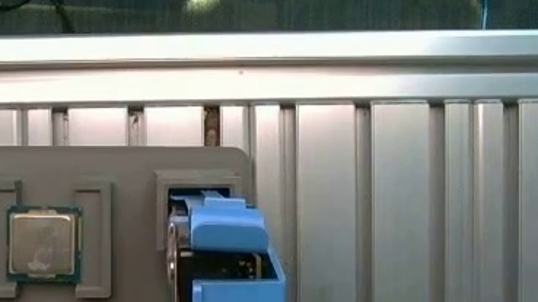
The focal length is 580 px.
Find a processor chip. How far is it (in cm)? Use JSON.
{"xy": [44, 235], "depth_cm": 28.2}
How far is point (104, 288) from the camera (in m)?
0.284
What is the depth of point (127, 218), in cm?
29.2
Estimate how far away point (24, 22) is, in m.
1.119
